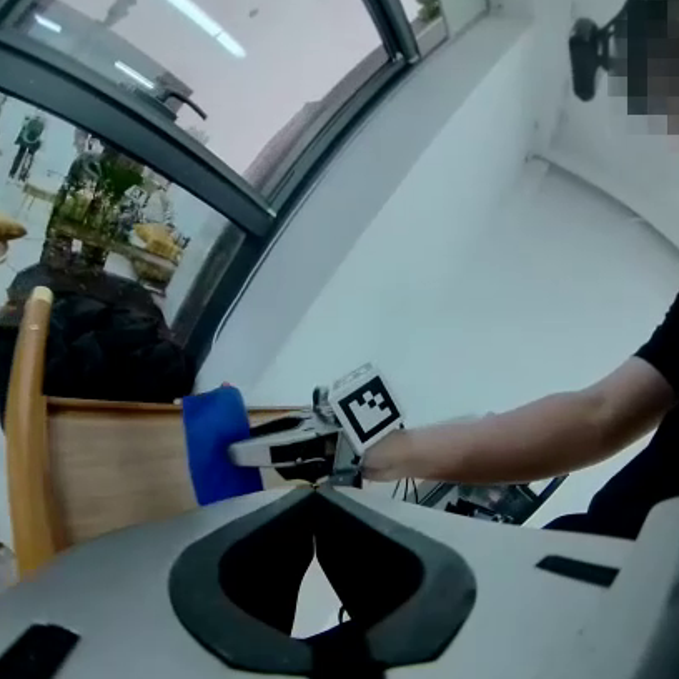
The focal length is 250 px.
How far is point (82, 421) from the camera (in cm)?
26.9
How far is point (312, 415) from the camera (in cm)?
29.1
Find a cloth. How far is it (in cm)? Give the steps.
Position in the image: (208, 441)
Edge pixels: (186, 451), (248, 437)
Apparent size = √((248 − 186)² + (451 − 437)²) = 64 px
Physical size ≈ 7.1 cm
Depth = focal length × physical size ÷ apparent size = 250 × 7.1 ÷ 64 = 27.7 cm
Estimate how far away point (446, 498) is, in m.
0.916
